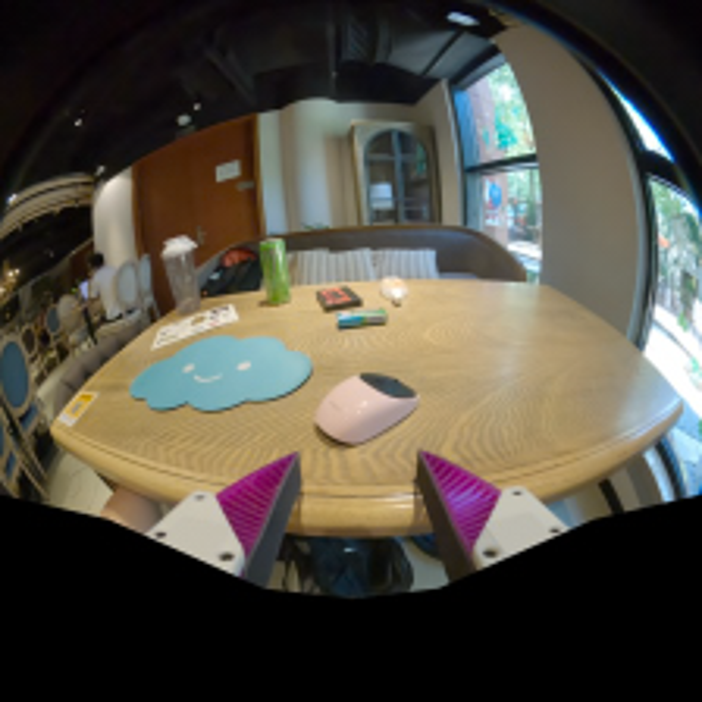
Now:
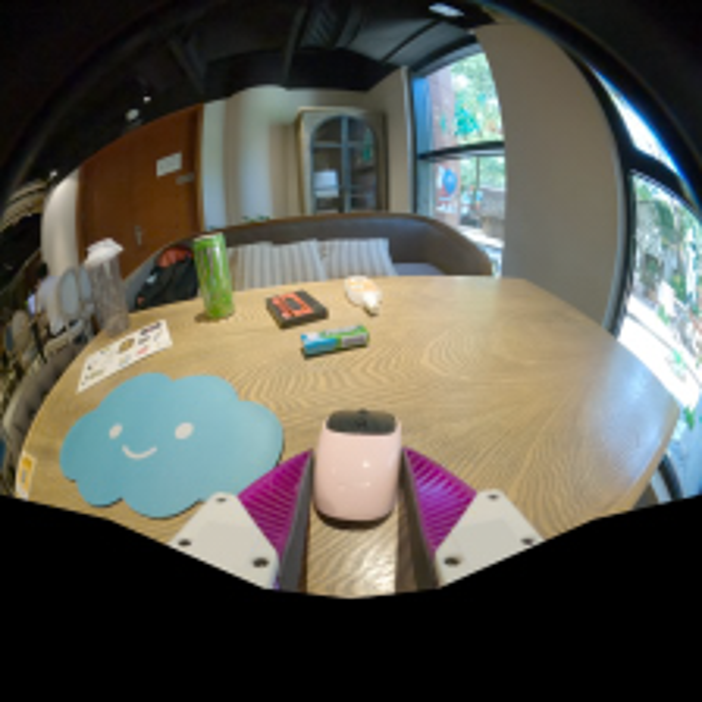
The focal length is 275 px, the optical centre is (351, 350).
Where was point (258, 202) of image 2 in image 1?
[317, 211]
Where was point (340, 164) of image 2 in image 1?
[393, 177]
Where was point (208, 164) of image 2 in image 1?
[267, 173]
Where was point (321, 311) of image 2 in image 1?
[356, 301]
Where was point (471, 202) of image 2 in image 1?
[514, 215]
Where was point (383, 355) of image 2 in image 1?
[395, 331]
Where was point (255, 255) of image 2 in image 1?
[313, 259]
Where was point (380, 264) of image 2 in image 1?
[426, 272]
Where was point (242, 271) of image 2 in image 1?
[301, 272]
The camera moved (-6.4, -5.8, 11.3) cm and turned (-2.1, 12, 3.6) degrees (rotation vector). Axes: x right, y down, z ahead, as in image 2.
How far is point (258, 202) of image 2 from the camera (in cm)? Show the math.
Same point in image 1: (317, 211)
Lens distortion: too large to triangulate
Depth by eye ≈ 238.7 cm
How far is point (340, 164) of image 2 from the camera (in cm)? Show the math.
Same point in image 1: (393, 177)
Lens distortion: too large to triangulate
Depth by eye ≈ 215.5 cm
